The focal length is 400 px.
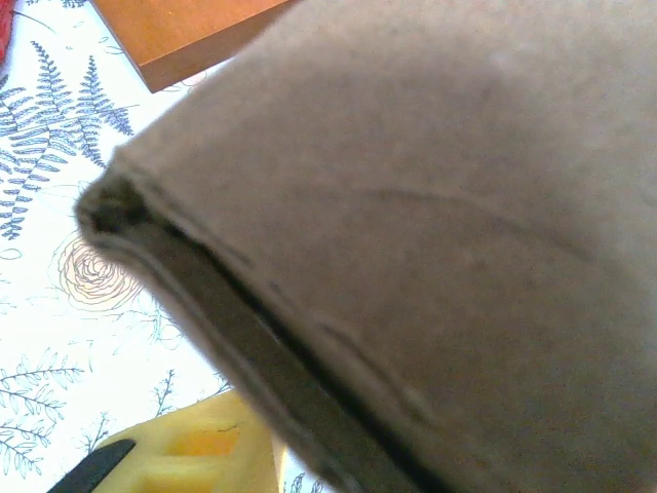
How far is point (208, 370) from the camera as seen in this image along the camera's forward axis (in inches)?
6.02

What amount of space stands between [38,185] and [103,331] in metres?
0.071

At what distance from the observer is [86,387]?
14.7cm

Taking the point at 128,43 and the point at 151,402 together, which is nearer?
the point at 151,402

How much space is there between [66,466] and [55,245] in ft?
0.273

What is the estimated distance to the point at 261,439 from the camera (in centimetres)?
6.7

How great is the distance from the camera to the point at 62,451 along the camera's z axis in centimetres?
14.0

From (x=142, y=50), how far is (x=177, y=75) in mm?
17

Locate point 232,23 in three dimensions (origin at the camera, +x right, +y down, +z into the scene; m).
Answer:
(-0.046, -0.103, 0.183)

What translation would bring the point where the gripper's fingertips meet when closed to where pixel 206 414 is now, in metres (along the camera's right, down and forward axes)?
(-0.025, -0.004, -0.021)

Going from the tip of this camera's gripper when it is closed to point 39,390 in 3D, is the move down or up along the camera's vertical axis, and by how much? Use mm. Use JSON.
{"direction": "down", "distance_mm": 18}

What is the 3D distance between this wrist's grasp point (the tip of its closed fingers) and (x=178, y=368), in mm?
85

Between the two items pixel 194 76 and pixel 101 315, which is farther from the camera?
pixel 194 76

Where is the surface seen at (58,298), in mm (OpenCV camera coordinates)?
(-108, 20, 156)

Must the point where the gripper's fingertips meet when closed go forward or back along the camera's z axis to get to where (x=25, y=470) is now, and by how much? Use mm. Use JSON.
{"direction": "forward", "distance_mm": 44}

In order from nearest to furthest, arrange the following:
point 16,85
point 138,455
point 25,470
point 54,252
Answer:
1. point 138,455
2. point 25,470
3. point 54,252
4. point 16,85

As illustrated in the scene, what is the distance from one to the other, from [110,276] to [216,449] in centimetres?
11.8

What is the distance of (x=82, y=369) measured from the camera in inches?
5.86

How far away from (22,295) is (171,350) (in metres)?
0.063

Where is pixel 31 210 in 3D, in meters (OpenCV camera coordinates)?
(-0.126, -0.016, 0.165)

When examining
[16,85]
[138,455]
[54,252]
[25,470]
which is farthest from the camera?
[16,85]

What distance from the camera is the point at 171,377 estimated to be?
151 mm

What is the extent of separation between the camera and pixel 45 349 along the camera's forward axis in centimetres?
15.0

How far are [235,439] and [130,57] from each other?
173mm

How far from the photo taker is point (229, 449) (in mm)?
64

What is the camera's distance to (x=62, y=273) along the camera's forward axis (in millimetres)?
159
